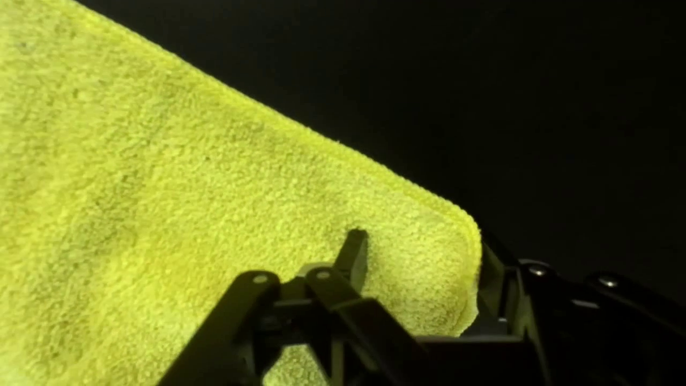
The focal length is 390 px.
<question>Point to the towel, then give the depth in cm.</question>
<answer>column 214, row 177, 14 centimetres</answer>
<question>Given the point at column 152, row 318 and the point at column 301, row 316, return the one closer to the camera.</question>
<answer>the point at column 301, row 316</answer>
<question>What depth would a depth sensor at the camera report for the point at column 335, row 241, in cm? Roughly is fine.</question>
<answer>about 14 centimetres</answer>
